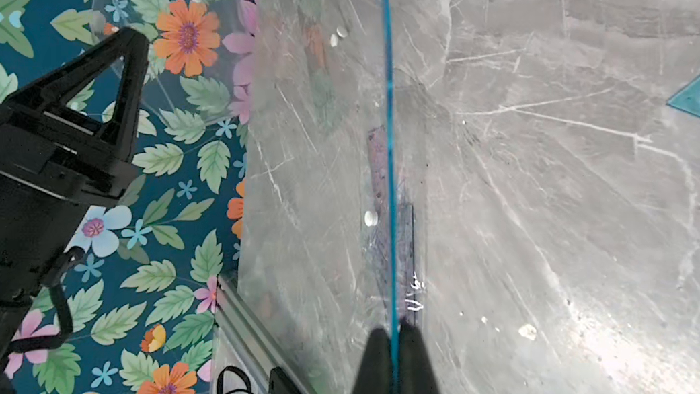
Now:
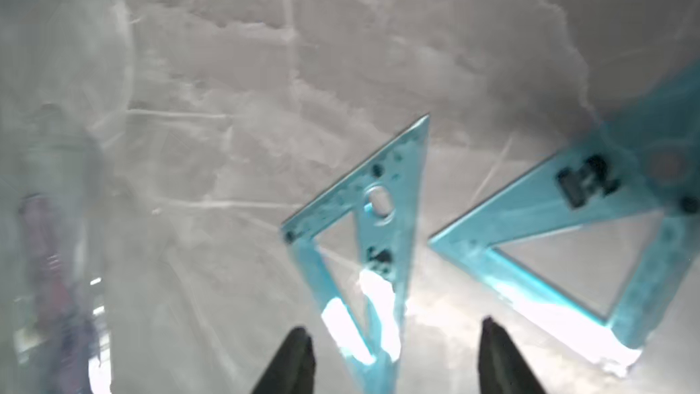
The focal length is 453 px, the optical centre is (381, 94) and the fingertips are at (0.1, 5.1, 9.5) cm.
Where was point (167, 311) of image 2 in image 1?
[470, 188]
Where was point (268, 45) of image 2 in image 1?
[547, 0]
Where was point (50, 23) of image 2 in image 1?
[396, 19]
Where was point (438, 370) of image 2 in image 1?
[679, 193]
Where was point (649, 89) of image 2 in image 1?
out of view
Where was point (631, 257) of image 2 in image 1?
out of view
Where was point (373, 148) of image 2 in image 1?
[624, 50]
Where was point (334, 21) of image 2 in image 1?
out of view
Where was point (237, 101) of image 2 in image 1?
[524, 39]
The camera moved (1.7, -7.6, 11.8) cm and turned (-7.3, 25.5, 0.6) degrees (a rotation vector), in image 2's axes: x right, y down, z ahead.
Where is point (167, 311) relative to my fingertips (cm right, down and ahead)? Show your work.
Same point in image 1: (470, 188)
Lens distortion: small
With the camera's turn undone = (470, 188) rotated by (7.3, -25.5, -0.6) degrees = (265, 129)
Shift in y = 129 - 311 = -182 px
Pixels from centre = 129 - 94 = 35 px
Depth = (focal length * move down - pixels from centre * move ahead) / shift = (453 * (-7.6) - 35 * 11.8) / (-182) = (-3442.8 - 413) / (-182) = -3855.8 / (-182) = 21.2 cm
Right of the camera ≈ -10.1 cm
Down from the camera ≈ 9.5 cm
Offset = (right, down, depth) - fingertips = (-10.1, 9.5, 21.2) - (0.1, 5.1, 9.5) = (-10.2, 4.4, 11.7) cm
If I closed now, would that point be between the fingertips? no
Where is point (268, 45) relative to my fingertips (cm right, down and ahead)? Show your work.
Same point in image 1: (547, 0)
Lens distortion: small, but non-square pixels can throw off triangulation
Depth ≈ 17.8 cm
Right of the camera = (x - centre x) * depth / focal length = (268 - 381) * 17.8 / 453 = -4.4 cm
Down from the camera = (y - centre y) * depth / focal length = (45 - 94) * 17.8 / 453 = -1.9 cm
Offset = (right, down, depth) - fingertips = (-4.4, -1.9, 17.8) - (0.1, 5.1, 9.5) = (-4.5, -7.0, 8.3) cm
If I closed now, would that point be between the fingertips? no
